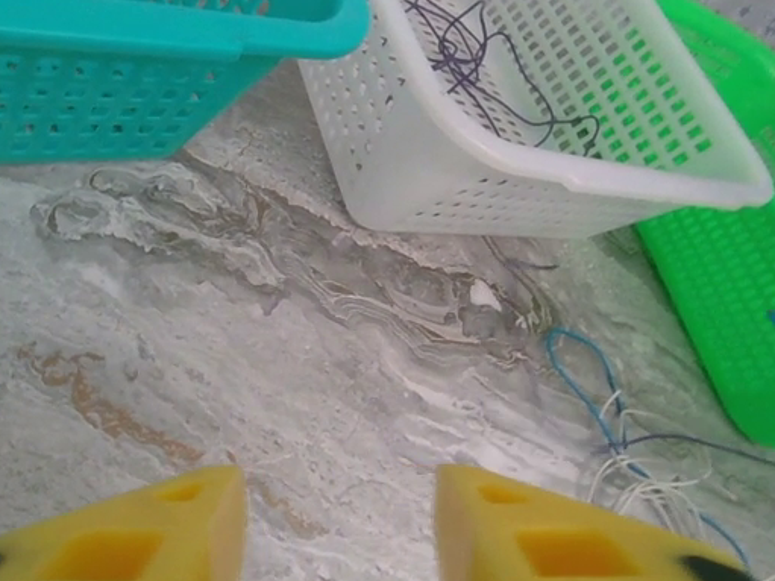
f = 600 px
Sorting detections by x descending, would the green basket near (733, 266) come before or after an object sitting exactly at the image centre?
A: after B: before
B
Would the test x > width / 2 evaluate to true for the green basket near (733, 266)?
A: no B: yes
B
